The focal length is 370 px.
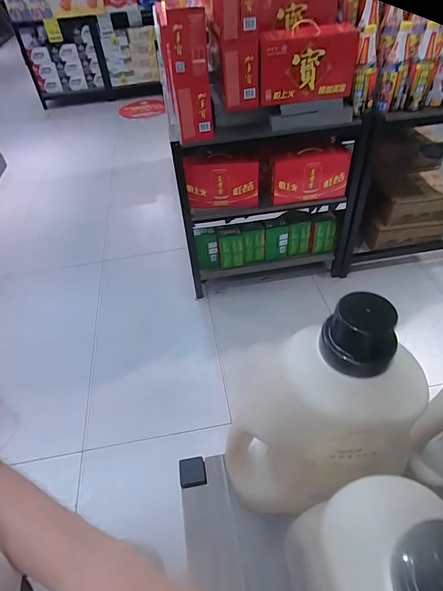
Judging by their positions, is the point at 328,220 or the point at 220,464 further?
the point at 328,220

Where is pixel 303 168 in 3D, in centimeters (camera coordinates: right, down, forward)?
(33.0, -51.1, 147.3)

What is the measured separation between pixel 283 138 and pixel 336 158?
0.803ft

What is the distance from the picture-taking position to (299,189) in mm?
1535

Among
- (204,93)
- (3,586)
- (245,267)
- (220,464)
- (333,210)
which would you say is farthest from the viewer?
(245,267)

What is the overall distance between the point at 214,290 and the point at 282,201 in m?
0.604

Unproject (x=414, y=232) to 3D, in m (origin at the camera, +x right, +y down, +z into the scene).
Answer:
(0.994, -0.324, 1.886)

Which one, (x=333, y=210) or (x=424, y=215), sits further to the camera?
(x=424, y=215)

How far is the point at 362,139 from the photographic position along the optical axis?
4.577 ft

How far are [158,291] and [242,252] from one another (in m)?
0.673

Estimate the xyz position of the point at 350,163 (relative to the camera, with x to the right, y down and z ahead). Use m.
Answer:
(0.517, -0.526, 1.462)

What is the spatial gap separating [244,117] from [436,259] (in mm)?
1244

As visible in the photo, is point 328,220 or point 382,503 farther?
point 328,220

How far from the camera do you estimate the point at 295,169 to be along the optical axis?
57.94 inches

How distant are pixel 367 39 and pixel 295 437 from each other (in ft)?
4.424

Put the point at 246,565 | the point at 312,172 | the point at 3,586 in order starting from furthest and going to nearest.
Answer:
the point at 312,172, the point at 246,565, the point at 3,586

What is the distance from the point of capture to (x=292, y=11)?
122.5cm

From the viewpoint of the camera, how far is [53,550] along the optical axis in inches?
10.50

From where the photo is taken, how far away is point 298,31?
1.197 m

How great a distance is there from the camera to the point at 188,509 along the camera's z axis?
1.740 ft

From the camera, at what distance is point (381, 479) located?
0.291 metres

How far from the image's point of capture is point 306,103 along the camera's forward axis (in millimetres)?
1287

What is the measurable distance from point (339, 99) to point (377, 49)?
0.187 metres
